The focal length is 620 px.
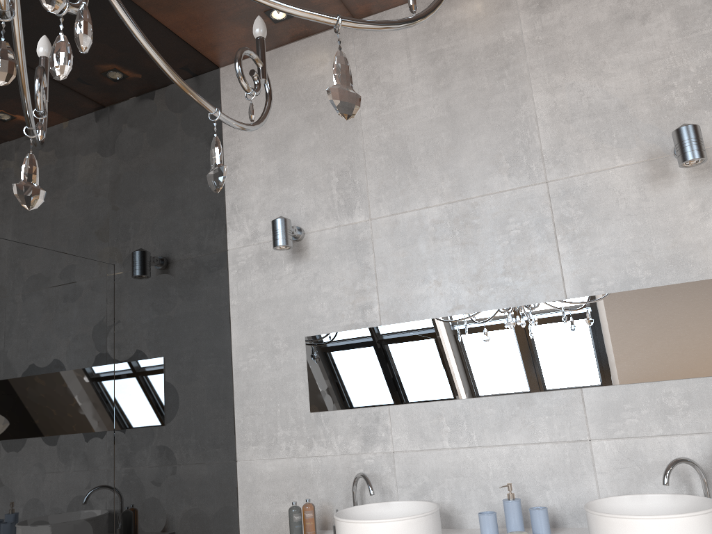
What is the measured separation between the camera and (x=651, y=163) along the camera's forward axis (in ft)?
8.61

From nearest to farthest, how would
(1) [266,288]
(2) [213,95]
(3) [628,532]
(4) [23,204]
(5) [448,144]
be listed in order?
(4) [23,204], (3) [628,532], (5) [448,144], (1) [266,288], (2) [213,95]

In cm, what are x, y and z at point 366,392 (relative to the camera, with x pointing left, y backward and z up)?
(-5, -296, -60)

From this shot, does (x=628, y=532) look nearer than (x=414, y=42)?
Yes

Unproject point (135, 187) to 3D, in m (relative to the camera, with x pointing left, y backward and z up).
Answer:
(1.01, -2.83, 0.37)

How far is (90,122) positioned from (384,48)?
1522mm

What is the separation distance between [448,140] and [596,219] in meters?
0.80

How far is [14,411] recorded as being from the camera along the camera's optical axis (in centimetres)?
209

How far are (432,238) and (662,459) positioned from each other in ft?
4.39

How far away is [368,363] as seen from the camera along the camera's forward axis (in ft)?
9.77

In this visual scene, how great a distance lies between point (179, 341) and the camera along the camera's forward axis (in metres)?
2.94

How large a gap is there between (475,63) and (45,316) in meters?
2.23

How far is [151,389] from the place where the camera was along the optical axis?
2.71 meters

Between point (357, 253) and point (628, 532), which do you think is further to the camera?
point (357, 253)

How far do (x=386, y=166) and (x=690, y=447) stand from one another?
182 centimetres

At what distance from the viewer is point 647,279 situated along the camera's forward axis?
2554 mm

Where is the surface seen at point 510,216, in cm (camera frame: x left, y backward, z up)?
(-71, -283, 23)

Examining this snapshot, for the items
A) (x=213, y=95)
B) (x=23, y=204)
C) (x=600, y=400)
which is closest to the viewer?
(x=23, y=204)

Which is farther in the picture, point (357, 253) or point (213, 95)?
point (213, 95)

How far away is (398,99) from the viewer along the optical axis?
10.4 ft

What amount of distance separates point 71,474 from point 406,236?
175 centimetres

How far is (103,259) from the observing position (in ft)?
8.46

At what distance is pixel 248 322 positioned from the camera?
10.8ft
